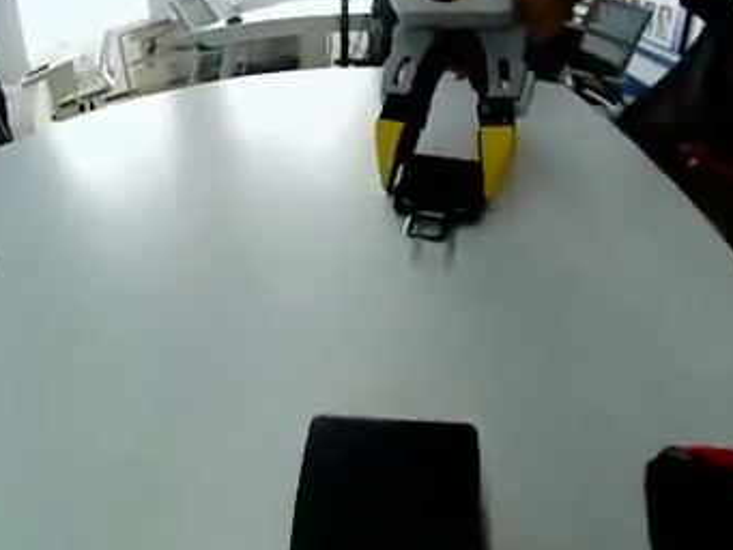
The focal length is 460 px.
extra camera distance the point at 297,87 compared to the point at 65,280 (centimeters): 27.9
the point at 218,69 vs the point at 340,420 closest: point at 340,420
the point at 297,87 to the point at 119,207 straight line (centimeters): 29.1
